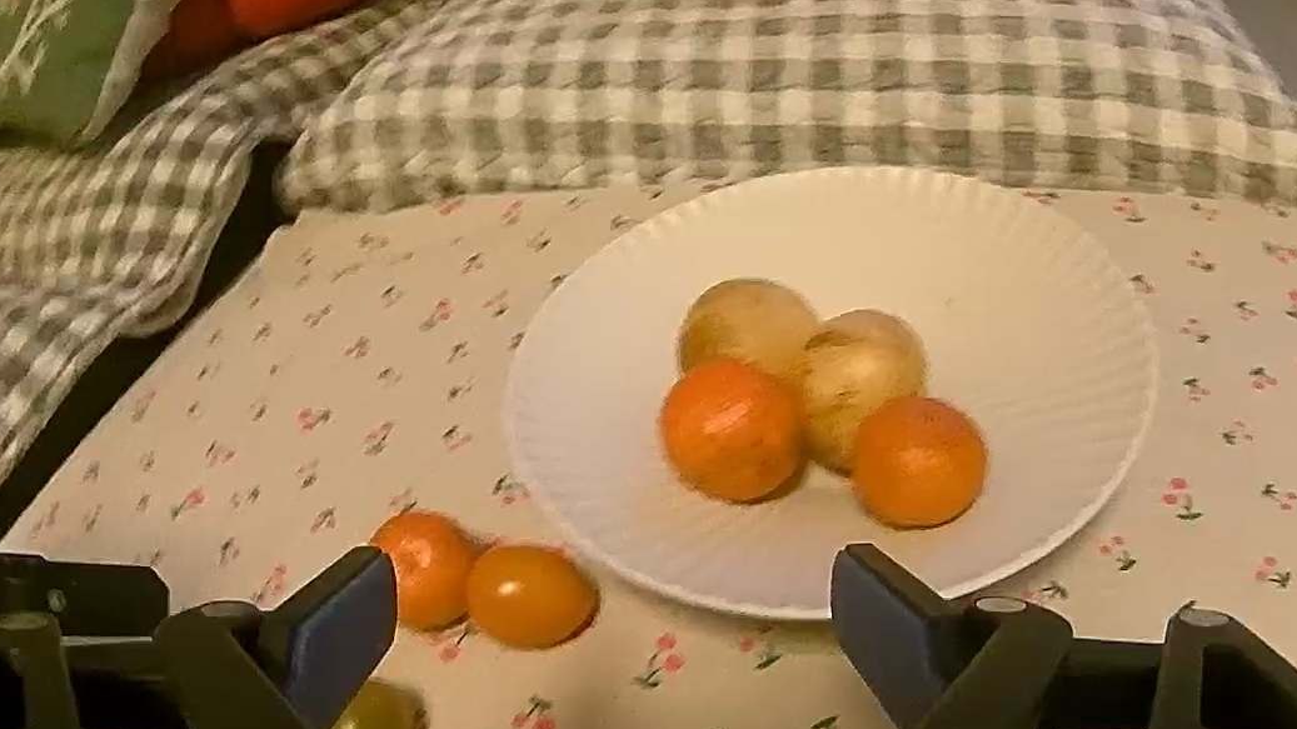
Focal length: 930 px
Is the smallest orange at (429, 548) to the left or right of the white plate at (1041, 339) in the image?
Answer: Left
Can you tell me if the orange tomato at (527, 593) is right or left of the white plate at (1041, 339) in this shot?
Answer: Left
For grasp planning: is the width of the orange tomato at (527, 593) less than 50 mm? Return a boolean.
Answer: True
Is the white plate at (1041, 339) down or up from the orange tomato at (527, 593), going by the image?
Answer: Up
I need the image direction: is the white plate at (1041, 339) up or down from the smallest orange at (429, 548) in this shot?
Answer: Up
